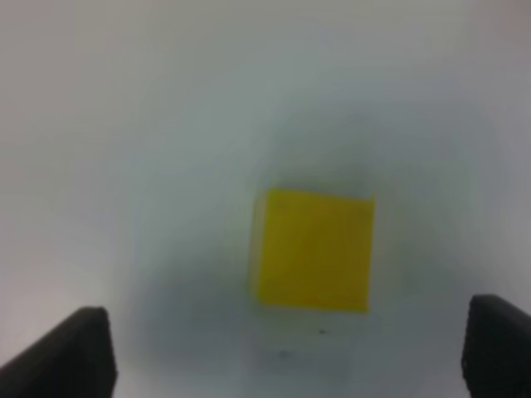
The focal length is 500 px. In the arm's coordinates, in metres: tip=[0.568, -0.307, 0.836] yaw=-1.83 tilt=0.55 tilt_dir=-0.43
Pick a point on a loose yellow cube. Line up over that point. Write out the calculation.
Loose yellow cube: pixel (314, 249)
Where the gripper would land: (255, 308)
Offset right in the picture ≈ 0.017 m
Offset up in the picture ≈ 0.022 m
Picture right, in the arm's axes = (cos(yaw), sin(yaw)) = (cos(-1.83), sin(-1.83)) = (-0.256, -0.967)
Picture up, in the arm's axes = (-sin(yaw), cos(yaw)) = (0.967, -0.256)
Move = offset right × picture right + offset up × picture up = 0.017 × (-0.256, -0.967) + 0.022 × (0.967, -0.256) = (0.017, -0.022) m
Goal = tip + move = (0.568, -0.307) + (0.017, -0.022) = (0.585, -0.329) m
Length of the move = √(0.017² + (-0.022)²) = 0.028 m
Lined up before the move (within 0.02 m)? 0.028 ≥ 0.02, so no
